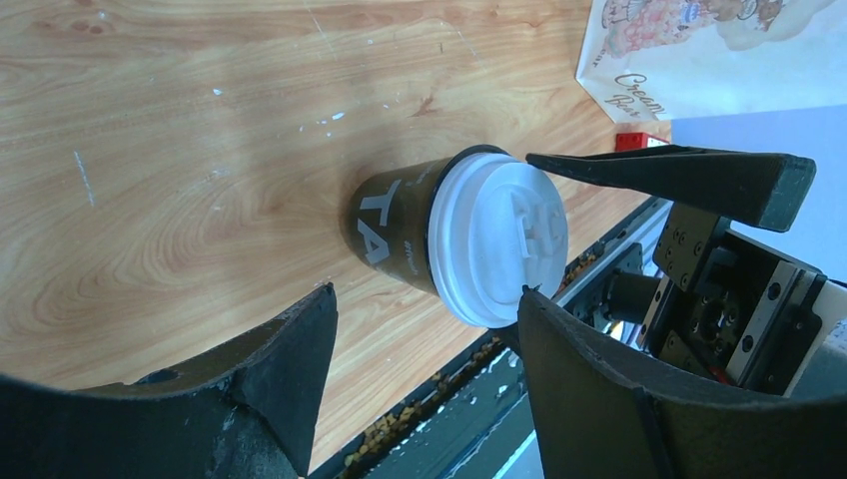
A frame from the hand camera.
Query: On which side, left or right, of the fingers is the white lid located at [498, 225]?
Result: Right, no doubt.
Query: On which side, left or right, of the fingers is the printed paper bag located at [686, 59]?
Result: Right, no doubt.
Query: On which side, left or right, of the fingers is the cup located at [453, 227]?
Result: Right, no doubt.
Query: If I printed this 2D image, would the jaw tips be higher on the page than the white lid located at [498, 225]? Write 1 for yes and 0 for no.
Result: 0.
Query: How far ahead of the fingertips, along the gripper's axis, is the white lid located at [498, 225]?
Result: 5.7 cm or so.
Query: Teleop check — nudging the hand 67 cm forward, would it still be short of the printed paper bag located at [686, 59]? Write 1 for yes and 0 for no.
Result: 0
